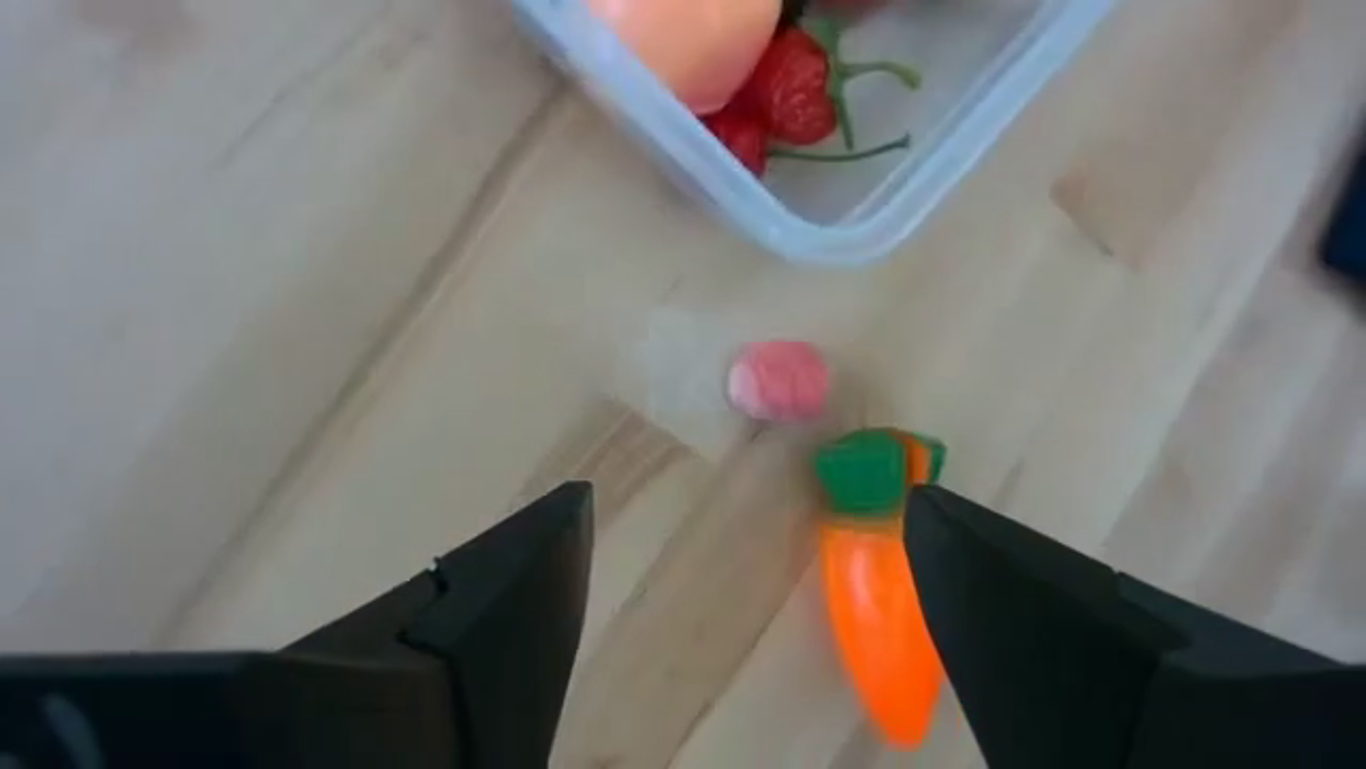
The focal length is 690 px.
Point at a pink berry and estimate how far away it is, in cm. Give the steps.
Position in the image: (780, 372)
Edges: (728, 380), (829, 380)
Apparent size = 829 - 728 = 101 px
Actual size: about 3.1 cm
Distance = focal length * actual size / apparent size = 690 * 3.1 / 101 = 21.2 cm
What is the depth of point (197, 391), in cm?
18.3
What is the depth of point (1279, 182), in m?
0.276
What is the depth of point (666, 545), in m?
0.215
